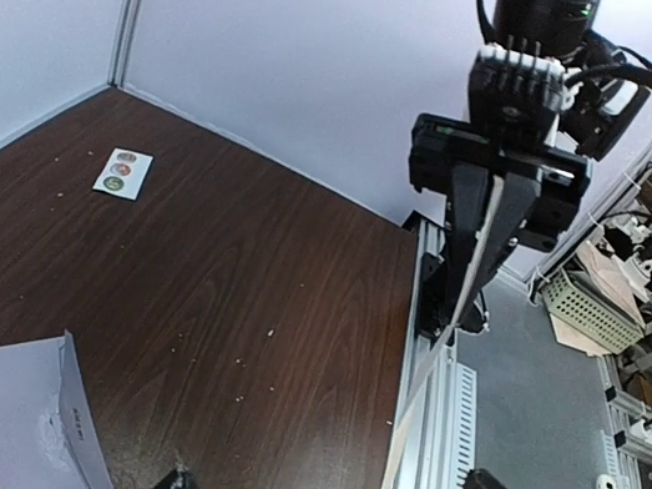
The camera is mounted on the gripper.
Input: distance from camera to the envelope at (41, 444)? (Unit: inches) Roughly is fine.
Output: 12 inches
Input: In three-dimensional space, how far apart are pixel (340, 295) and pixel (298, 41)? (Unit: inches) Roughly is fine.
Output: 18 inches
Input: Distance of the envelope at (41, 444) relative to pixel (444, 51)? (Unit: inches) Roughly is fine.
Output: 30 inches
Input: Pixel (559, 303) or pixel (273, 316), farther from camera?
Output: Pixel (559, 303)
